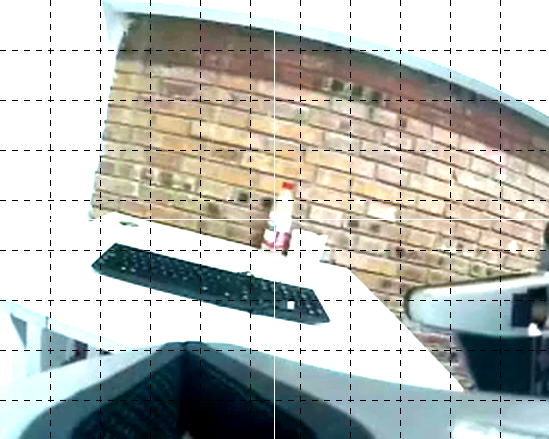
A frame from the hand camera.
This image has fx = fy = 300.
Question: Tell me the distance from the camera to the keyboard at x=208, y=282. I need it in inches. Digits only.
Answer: 21.5

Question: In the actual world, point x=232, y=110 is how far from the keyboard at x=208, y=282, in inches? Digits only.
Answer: 22.9

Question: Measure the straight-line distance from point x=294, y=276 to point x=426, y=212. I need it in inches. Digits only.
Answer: 21.8

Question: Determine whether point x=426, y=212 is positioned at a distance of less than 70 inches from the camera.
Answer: yes

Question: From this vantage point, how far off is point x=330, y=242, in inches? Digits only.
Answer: 40.2

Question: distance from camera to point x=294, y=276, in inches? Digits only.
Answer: 32.0

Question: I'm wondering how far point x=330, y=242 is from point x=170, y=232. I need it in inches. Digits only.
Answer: 20.2

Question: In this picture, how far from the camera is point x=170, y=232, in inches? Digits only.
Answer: 34.8

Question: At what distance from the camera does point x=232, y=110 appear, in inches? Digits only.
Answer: 35.7

